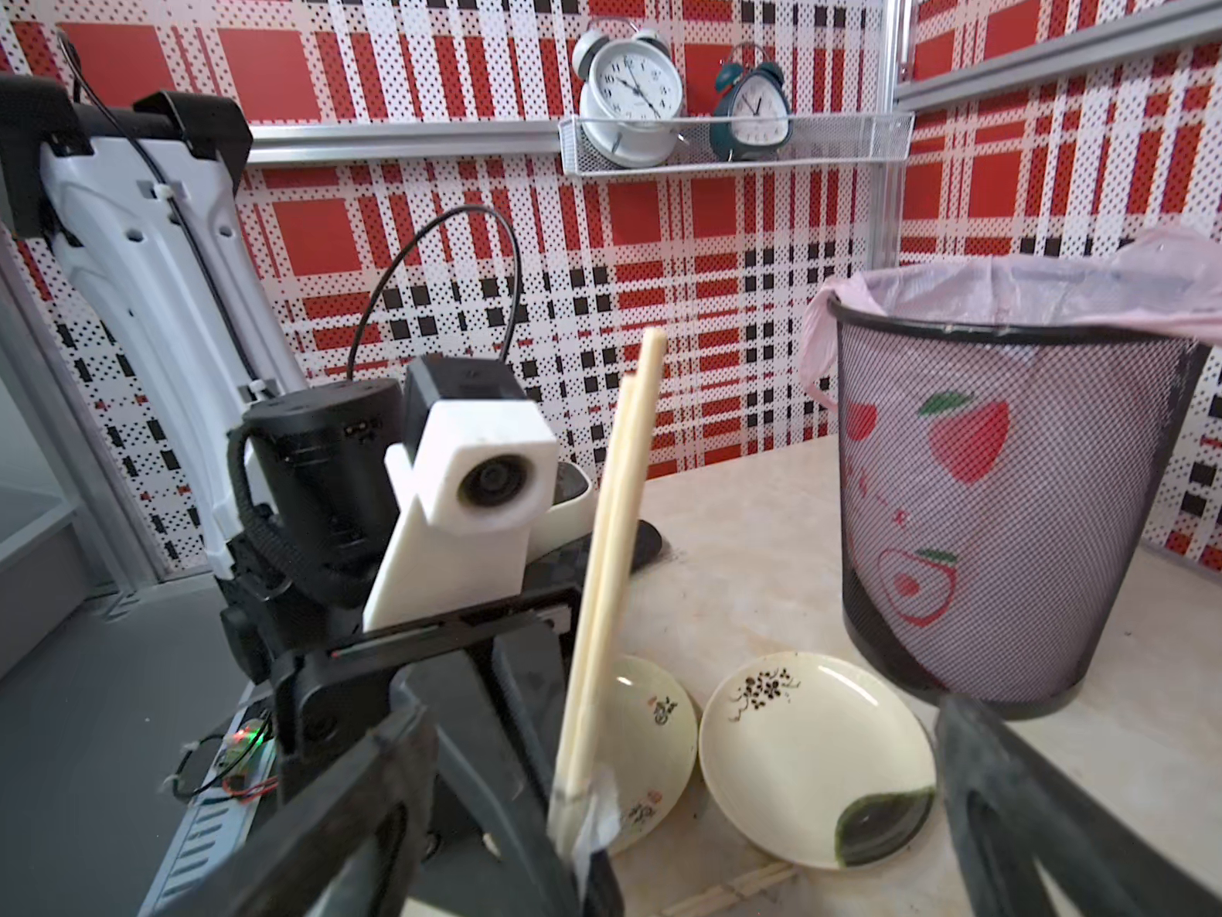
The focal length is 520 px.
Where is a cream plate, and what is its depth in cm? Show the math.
Location: (815, 749)
Edge pixels: (744, 833), (889, 688)
Apparent size = sqrt((889 - 744)^2 + (833 - 688)^2) = 205 px
Actual size: about 14.5 cm
Distance from the camera = focal length * actual size / apparent size = 520 * 14.5 / 205 = 36.8 cm
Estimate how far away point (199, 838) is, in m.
0.334
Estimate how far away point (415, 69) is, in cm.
56.0
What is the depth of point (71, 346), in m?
0.524
